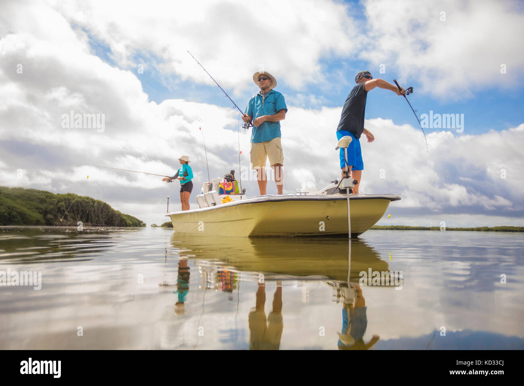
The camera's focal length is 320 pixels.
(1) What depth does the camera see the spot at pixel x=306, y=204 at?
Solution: About 13.8ft
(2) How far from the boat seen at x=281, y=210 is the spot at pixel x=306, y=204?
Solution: About 1.1ft
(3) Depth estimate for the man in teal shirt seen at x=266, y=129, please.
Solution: About 15.7ft
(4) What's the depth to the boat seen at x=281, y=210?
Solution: About 13.9ft
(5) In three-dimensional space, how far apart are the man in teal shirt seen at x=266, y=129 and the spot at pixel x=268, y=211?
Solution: About 4.3ft
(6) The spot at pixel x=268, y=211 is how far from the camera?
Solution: About 13.9ft
